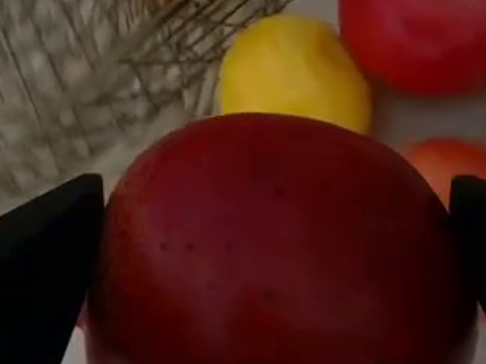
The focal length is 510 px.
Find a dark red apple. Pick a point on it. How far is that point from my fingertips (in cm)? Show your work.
Where the fingertips would meet: at (287, 203), depth: about 11.0 cm
Dark red apple: at (274, 252), depth: about 8.8 cm
Forward = object depth - fingertip depth = 8.8 - 11.0 = -2.2 cm
Right of the fingertips: about -0.4 cm
Down from the fingertips: about 0.5 cm
Distance = sqrt(forward^2 + right^2 + down^2) = sqrt((-2.2)^2 + (-0.4)^2 + 0.5^2) = 2.3 cm
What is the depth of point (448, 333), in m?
0.091
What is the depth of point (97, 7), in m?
0.349
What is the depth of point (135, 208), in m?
0.097
